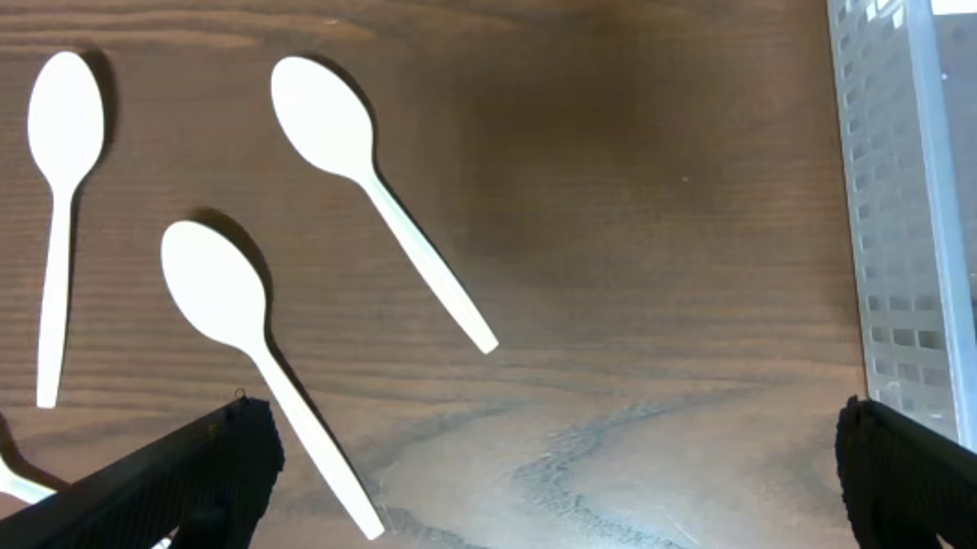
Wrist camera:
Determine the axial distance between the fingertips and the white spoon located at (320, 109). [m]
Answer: 0.216 metres
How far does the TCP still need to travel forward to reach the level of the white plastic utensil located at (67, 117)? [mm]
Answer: 216 millimetres
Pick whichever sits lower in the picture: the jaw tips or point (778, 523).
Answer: point (778, 523)
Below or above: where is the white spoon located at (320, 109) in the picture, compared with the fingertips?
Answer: above
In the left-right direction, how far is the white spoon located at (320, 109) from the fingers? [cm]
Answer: 11.3 centimetres left
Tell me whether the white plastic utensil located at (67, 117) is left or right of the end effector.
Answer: left
